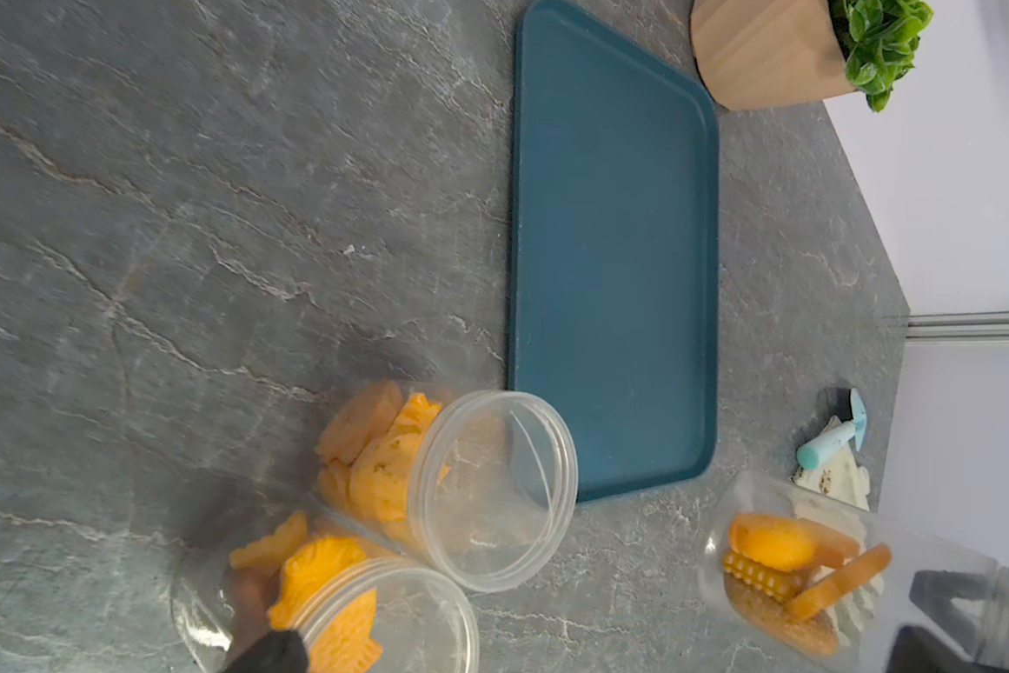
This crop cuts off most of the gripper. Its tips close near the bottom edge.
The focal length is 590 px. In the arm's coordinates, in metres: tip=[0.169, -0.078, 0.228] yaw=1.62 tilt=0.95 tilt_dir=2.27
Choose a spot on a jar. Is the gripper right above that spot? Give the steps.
Jar: at (809, 569)
Going straight down, the gripper lands at: (195, 487)
Offset right in the picture ~ 0.159 m
Offset up in the picture ~ -0.030 m
Picture right, in the arm's axes = (cos(yaw), sin(yaw)) = (cos(1.62), sin(1.62)) = (-0.049, 0.999)
Picture up, in the arm's axes = (-sin(yaw), cos(yaw)) = (-0.999, -0.049)
Move = offset right * picture right + offset up * picture up = 0.159 * (-0.049, 0.999) + (-0.030) * (-0.999, -0.049) = (0.022, 0.160) m
New position = tip + move = (0.169, -0.078) + (0.022, 0.160) = (0.191, 0.082) m
Length of the move = sqrt(0.022**2 + 0.160**2) = 0.162 m
Lined up (within 0.02 m)? 0.162 >= 0.02, so no
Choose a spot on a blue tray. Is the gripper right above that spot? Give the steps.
Blue tray: at (617, 131)
Going straight down, the gripper lands at: (195, 487)
Offset right in the picture ~ 0.253 m
Offset up in the picture ~ 0.201 m
Picture right, in the arm's axes = (cos(yaw), sin(yaw)) = (cos(1.62), sin(1.62)) = (-0.049, 0.999)
Picture up, in the arm's axes = (-sin(yaw), cos(yaw)) = (-0.999, -0.049)
Move = offset right * picture right + offset up * picture up = 0.253 * (-0.049, 0.999) + 0.201 * (-0.999, -0.049) = (-0.213, 0.243) m
New position = tip + move = (0.169, -0.078) + (-0.213, 0.243) = (-0.044, 0.165) m
Length of the move = sqrt((-0.213)**2 + 0.243**2) = 0.323 m
Lined up (within 0.02 m)? 0.323 >= 0.02, so no
